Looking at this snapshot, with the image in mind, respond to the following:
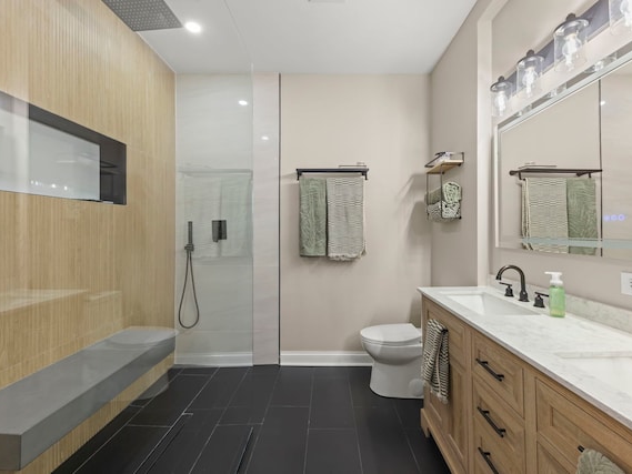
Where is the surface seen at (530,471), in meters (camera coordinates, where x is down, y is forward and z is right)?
(0.69, 0.85, 0.63)

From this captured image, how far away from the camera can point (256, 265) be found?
272 centimetres

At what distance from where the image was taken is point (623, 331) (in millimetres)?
1017

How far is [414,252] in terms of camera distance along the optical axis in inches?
107

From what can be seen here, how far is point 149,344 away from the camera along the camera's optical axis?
162 centimetres

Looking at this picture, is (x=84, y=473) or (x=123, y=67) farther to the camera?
(x=123, y=67)

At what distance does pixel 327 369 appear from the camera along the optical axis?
2.64 metres

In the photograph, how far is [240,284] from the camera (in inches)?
84.7

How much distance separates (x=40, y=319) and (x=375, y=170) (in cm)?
242

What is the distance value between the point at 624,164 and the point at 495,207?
783 mm

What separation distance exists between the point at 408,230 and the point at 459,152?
83 centimetres

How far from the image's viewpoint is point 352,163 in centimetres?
273

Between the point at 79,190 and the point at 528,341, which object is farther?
the point at 79,190

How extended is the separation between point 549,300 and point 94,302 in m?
2.12

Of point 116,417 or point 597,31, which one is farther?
point 116,417

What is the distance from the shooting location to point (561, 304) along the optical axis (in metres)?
1.20

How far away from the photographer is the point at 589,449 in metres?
0.63

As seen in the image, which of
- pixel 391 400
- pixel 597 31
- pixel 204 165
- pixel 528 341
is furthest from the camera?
pixel 391 400

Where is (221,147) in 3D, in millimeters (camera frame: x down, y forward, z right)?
(-567, 1893, -590)

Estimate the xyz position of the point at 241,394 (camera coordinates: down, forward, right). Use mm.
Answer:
(1091, 2077, -511)

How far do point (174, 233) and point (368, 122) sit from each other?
6.33 feet

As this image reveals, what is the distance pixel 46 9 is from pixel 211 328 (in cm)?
172

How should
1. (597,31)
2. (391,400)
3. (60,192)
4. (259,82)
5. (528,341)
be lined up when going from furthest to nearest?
(259,82)
(391,400)
(60,192)
(597,31)
(528,341)
